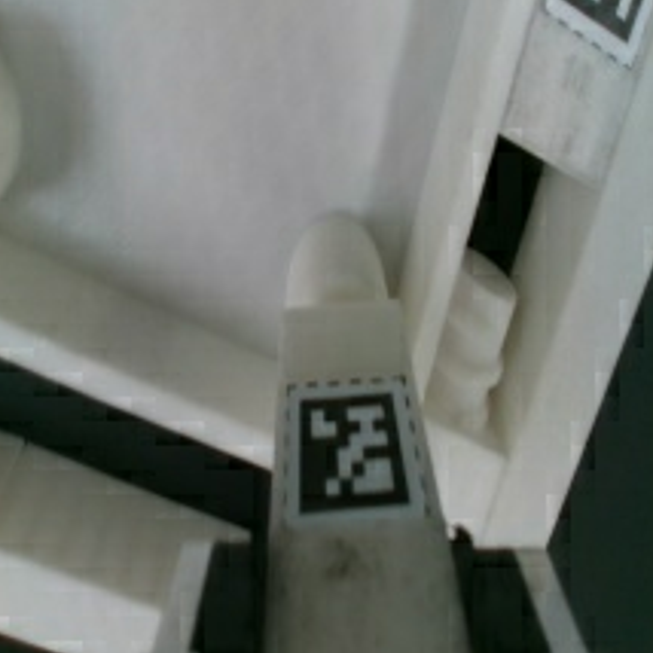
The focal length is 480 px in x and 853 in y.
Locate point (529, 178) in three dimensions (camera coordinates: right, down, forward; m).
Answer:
(0.065, -0.026, 0.153)

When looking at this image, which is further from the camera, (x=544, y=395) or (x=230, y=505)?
(x=230, y=505)

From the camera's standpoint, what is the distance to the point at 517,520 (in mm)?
150

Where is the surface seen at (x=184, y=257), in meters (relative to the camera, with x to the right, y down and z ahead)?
(-0.044, -0.012, 0.151)

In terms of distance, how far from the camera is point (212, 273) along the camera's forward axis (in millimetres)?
153

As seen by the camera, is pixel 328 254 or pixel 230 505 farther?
pixel 230 505

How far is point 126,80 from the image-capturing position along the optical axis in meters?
0.14

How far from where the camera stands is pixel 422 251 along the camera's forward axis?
139mm

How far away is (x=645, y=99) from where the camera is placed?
118mm

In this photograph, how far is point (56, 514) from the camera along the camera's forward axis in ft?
0.53

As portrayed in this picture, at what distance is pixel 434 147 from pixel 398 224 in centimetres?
1.7

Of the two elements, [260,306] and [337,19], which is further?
[260,306]

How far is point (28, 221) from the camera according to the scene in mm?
146

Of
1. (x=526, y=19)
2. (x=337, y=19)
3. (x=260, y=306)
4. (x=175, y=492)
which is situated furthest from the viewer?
(x=175, y=492)

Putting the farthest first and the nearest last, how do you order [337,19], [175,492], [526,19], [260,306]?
[175,492]
[260,306]
[337,19]
[526,19]

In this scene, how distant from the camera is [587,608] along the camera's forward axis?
20.4cm

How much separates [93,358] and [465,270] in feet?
0.35

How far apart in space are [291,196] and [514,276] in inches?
2.93

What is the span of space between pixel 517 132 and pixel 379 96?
0.131 feet

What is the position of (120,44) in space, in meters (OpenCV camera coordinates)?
(-0.057, -0.044, 0.135)

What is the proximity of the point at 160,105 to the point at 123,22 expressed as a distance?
0.049ft

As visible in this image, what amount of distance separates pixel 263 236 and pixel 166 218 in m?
0.03

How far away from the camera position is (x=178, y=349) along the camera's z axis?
0.15m
